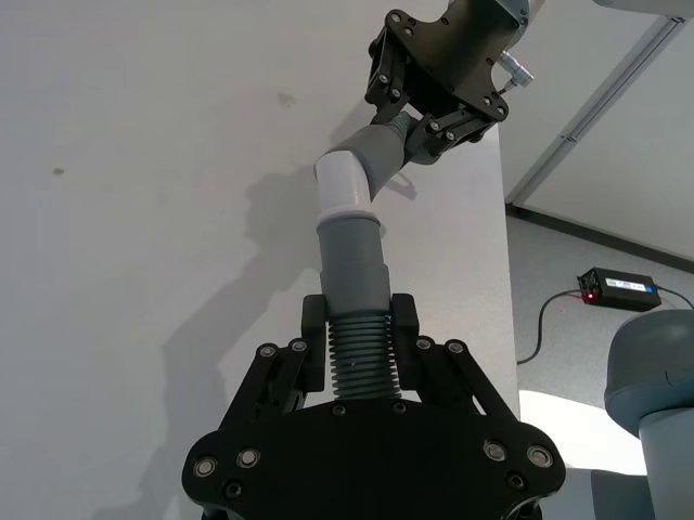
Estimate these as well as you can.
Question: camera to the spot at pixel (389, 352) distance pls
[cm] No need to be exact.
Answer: 16

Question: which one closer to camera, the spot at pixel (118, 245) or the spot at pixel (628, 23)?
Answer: spot at pixel (118, 245)

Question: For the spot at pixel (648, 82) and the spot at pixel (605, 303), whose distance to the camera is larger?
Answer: spot at pixel (605, 303)

